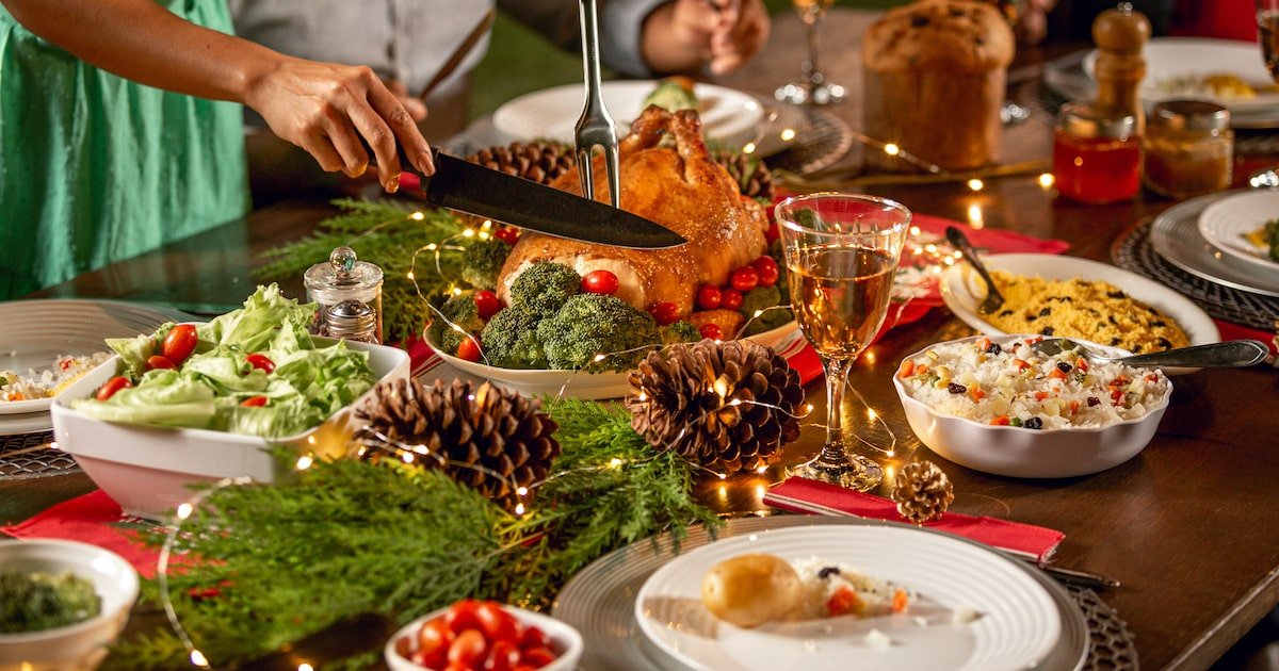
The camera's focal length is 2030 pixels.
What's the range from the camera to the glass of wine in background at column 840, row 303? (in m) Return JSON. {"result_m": 1.42}
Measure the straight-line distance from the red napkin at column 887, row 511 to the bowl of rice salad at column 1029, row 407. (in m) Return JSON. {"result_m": 0.13}
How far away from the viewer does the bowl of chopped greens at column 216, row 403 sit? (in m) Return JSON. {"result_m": 1.35}
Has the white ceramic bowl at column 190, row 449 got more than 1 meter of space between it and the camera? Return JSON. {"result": true}
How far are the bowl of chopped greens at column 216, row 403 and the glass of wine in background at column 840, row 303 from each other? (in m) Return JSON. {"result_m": 0.43}
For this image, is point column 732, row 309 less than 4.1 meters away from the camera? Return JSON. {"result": true}
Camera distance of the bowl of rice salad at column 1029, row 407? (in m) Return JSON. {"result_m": 1.44}
